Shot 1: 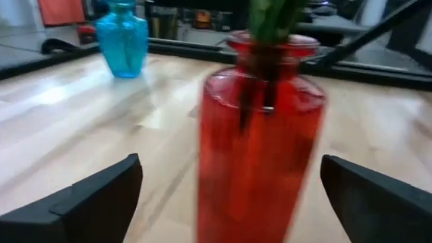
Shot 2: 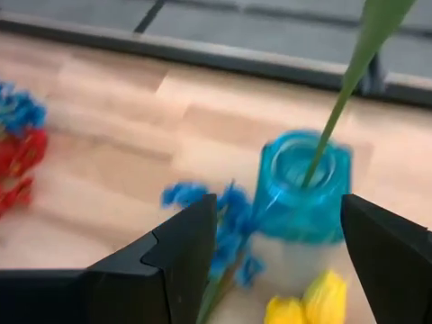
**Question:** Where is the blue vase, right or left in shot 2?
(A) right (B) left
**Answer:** (A) right

